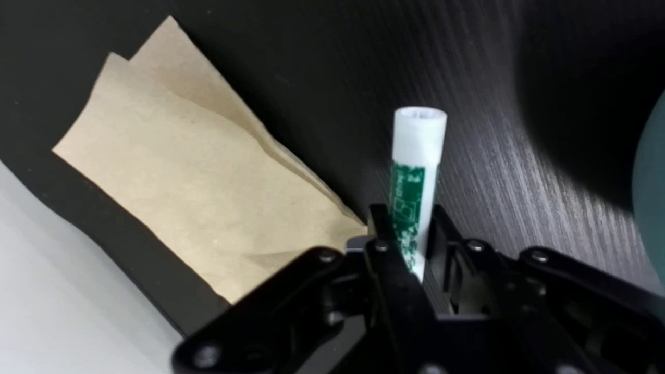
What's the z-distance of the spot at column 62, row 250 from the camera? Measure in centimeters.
26.2 centimeters.
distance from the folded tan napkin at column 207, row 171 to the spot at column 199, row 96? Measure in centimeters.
~4.2 centimeters
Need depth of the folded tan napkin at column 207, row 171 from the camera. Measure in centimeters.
It's roughly 21.0 centimeters from the lens.
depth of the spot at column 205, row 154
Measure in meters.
Roughly 0.205 meters from the viewpoint.
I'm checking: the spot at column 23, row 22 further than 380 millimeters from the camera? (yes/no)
no
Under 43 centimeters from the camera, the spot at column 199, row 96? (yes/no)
yes
